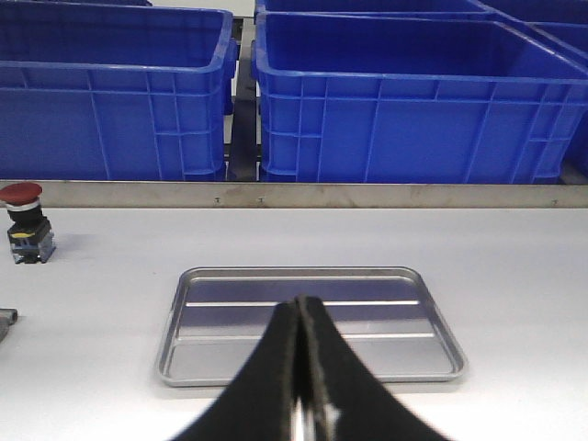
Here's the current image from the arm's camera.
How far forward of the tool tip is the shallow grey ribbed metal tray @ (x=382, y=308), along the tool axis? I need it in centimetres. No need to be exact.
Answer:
Approx. 26 cm.
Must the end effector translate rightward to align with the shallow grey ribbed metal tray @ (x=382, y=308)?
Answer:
Yes.
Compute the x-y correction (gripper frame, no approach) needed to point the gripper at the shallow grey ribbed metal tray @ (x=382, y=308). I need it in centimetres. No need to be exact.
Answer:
Right by 8 cm, then down by 16 cm.
